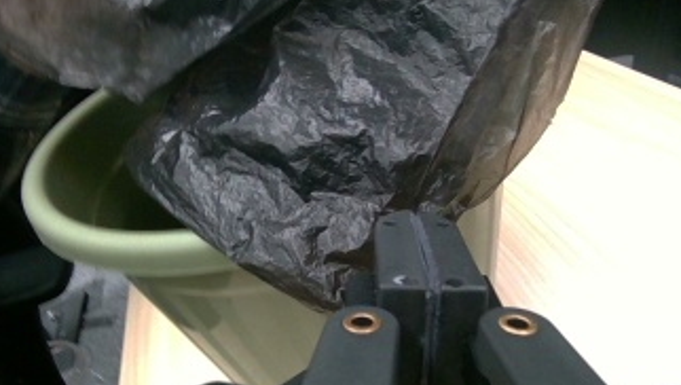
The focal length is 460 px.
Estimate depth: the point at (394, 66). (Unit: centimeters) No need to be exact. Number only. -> 12
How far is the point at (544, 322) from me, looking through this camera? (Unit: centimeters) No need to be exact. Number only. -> 7
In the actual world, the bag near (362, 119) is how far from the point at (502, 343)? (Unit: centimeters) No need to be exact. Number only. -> 7
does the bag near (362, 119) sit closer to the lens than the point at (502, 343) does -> no
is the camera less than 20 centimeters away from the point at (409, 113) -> yes
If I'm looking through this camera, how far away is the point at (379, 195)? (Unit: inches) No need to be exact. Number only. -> 5
